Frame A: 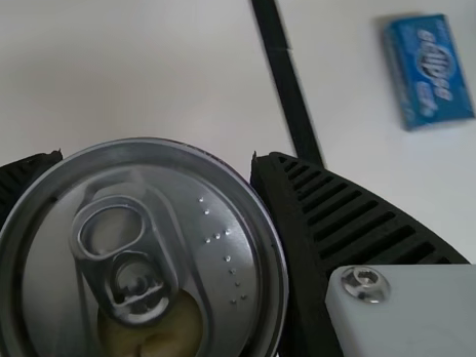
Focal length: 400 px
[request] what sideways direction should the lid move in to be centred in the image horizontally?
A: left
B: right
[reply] B
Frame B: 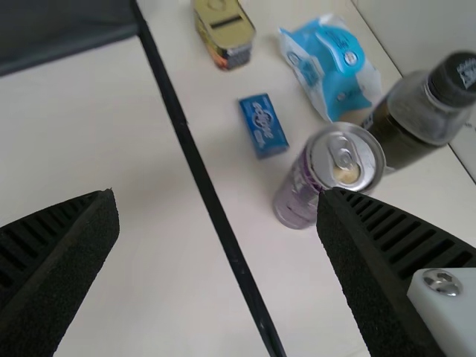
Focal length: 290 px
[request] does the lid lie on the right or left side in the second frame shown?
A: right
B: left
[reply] A
